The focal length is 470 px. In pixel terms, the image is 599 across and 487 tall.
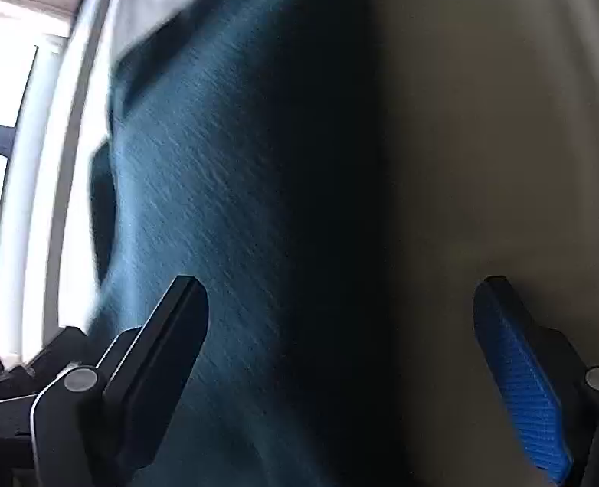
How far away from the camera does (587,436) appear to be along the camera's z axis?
66 mm

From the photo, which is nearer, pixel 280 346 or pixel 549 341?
pixel 549 341

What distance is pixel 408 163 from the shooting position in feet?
0.513

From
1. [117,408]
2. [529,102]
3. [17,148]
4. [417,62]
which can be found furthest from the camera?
[17,148]

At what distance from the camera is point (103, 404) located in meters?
0.080

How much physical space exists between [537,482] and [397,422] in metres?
0.049

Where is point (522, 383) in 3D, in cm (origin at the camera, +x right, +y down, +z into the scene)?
(4.3, 2.9, 8.6)

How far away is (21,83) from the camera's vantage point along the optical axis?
6.876 feet

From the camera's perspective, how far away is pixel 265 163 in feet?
0.470

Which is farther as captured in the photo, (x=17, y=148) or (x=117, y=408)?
(x=17, y=148)

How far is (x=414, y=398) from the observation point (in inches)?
5.54

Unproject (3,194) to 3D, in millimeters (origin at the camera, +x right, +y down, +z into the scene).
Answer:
(-1471, -180, 2038)

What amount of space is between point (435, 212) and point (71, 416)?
117 millimetres

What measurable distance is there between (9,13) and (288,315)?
7.975 feet

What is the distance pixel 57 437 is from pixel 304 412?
7.9 cm

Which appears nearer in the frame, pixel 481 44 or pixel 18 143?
pixel 481 44

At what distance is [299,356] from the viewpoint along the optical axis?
134 millimetres

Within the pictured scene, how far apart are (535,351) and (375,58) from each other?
0.427 ft

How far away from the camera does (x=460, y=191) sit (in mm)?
139

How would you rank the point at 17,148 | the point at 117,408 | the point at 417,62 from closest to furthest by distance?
the point at 117,408 < the point at 417,62 < the point at 17,148

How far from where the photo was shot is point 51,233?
1240 mm

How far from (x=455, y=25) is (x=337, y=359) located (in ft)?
0.375

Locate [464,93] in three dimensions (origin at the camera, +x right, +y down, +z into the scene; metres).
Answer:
(0.052, -0.047, 0.139)
